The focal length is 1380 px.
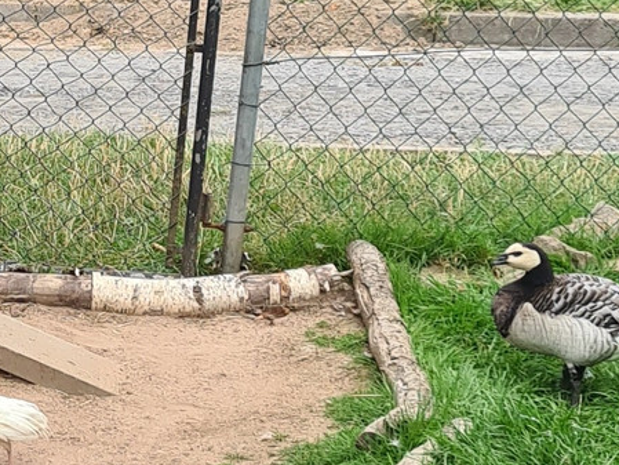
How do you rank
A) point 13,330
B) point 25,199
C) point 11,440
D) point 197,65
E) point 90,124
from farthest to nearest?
point 197,65 > point 90,124 > point 25,199 > point 13,330 > point 11,440

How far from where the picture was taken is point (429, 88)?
10733mm

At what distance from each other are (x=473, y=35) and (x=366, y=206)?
5.93m

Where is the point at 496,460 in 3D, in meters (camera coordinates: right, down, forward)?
(0.57, 0.69, 4.20)

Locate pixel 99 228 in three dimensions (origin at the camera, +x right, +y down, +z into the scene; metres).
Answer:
(-0.98, -0.02, 6.44)

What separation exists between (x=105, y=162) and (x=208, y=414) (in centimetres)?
249

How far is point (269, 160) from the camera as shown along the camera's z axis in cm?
706

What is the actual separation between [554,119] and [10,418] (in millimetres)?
6173

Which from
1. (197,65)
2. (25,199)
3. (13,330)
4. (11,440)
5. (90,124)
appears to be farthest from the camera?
(197,65)

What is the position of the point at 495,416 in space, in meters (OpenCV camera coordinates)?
(0.60, 0.60, 4.50)

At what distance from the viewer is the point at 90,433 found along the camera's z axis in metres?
4.71

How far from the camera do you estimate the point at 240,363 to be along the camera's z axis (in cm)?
540

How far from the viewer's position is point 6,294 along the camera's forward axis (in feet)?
18.9

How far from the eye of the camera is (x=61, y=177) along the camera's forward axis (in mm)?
6876

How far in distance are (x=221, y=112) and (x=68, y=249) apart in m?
3.32

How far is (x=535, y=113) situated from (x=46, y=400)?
5.82 m

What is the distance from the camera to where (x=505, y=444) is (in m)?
4.34

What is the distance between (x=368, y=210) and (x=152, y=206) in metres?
1.05

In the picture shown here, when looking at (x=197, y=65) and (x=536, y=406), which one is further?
(x=197, y=65)

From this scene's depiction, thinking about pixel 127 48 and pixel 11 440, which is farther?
pixel 127 48

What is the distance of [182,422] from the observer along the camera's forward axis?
4.84m

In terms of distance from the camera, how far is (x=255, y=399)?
5058mm

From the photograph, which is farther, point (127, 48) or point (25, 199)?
point (127, 48)
